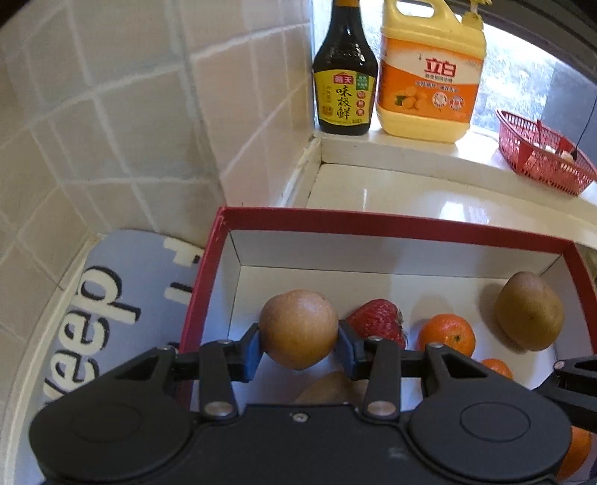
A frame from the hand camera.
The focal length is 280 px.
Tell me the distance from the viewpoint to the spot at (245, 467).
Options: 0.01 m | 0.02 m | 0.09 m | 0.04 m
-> 0.04 m
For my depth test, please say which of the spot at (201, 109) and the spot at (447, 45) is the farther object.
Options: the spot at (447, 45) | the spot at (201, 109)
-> the spot at (447, 45)
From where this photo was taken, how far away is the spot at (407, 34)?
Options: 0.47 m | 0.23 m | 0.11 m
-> 0.23 m
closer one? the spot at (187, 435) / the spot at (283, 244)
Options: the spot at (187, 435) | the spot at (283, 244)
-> the spot at (187, 435)
